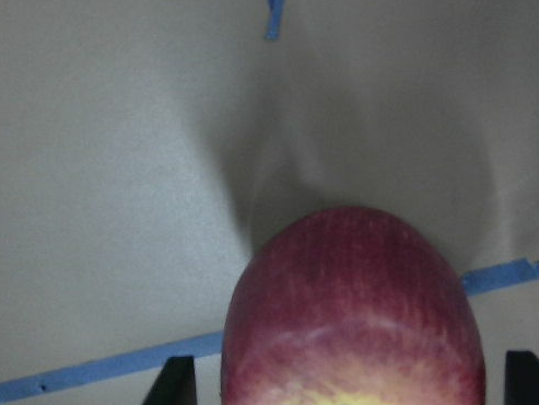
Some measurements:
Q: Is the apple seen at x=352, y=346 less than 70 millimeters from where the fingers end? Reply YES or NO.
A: YES
